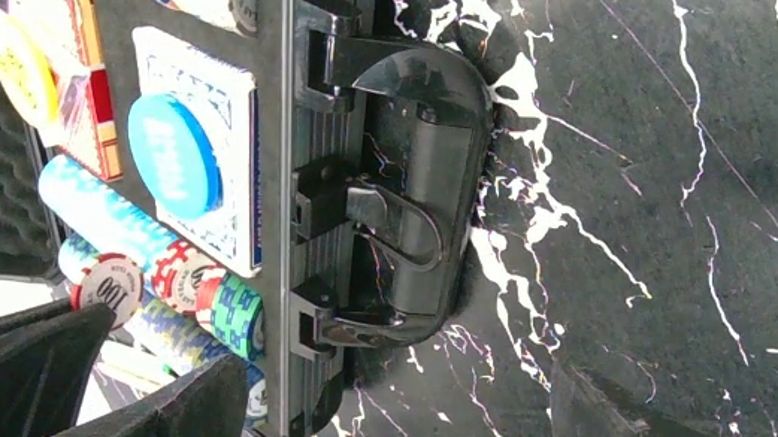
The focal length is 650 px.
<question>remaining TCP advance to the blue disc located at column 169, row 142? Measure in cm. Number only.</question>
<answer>12.1</answer>
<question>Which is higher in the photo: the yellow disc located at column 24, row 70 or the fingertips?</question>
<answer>The yellow disc located at column 24, row 70</answer>
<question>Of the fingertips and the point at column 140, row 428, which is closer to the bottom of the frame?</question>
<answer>The point at column 140, row 428</answer>
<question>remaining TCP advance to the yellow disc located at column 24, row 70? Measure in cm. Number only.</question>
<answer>19.0</answer>
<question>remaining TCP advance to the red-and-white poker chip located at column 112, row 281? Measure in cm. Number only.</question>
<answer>12.1</answer>
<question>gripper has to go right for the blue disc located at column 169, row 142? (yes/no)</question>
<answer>No</answer>
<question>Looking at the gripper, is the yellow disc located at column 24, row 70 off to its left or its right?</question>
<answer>left</answer>
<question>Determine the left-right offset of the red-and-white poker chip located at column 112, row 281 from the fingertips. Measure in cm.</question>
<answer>14.0 to the left</answer>
